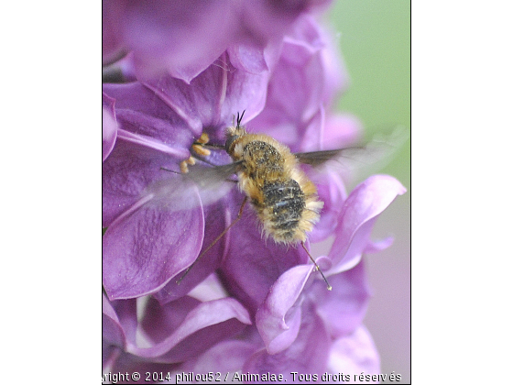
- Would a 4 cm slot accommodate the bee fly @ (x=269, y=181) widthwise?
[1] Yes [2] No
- 1
